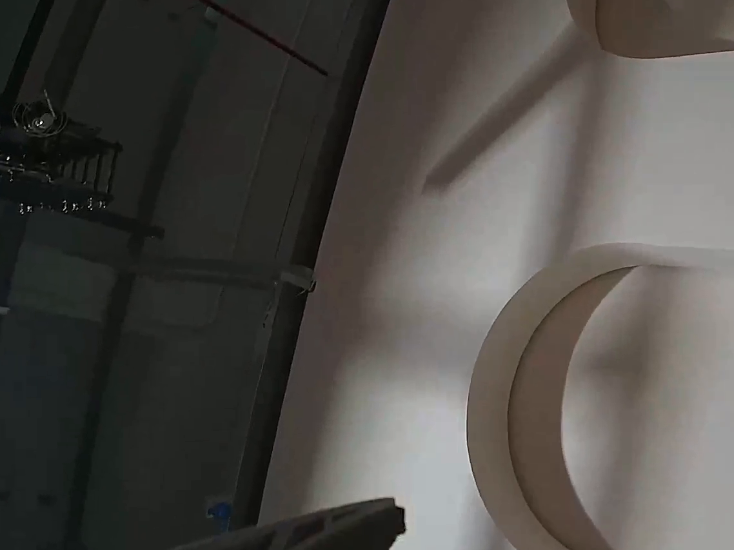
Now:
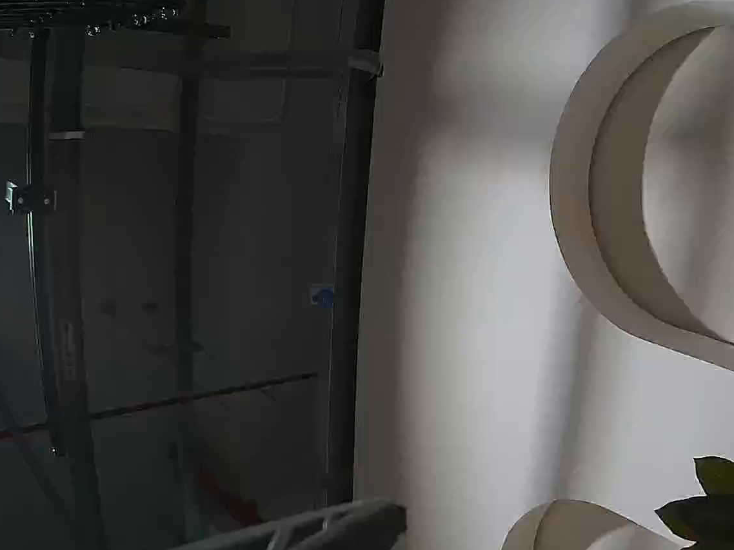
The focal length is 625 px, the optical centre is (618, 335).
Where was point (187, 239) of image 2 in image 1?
[92, 434]
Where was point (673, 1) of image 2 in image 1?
[596, 241]
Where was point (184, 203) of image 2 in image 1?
[96, 397]
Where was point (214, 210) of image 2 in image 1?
[125, 408]
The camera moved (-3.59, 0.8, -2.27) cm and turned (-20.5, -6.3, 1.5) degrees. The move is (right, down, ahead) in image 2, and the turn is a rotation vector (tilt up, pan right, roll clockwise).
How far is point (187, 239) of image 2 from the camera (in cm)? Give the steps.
Same point in image 1: (92, 434)
Lens distortion: too large to triangulate
Depth ≈ 331.7 cm
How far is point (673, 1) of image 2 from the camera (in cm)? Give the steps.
Same point in image 1: (596, 241)
Lens distortion: too large to triangulate
Depth ≈ 139.8 cm
